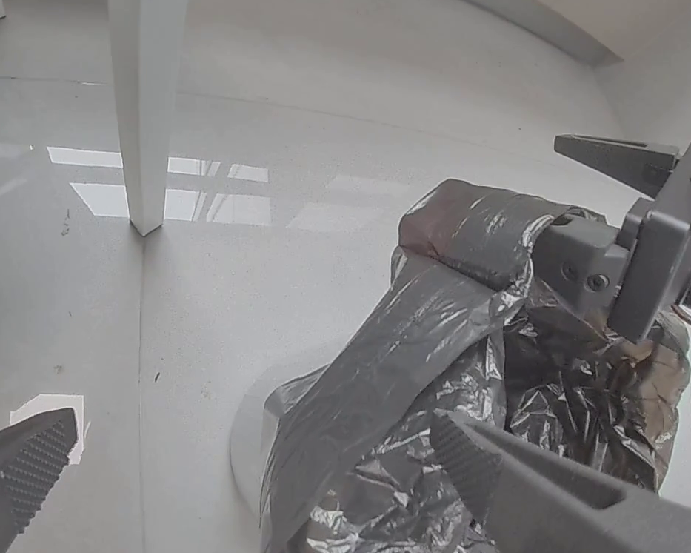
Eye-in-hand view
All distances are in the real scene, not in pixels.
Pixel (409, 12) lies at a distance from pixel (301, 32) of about 29.0 cm.
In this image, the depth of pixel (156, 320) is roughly 32.6 cm.
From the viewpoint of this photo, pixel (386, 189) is 50.1 cm away.
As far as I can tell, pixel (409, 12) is 66.4 cm from the camera.
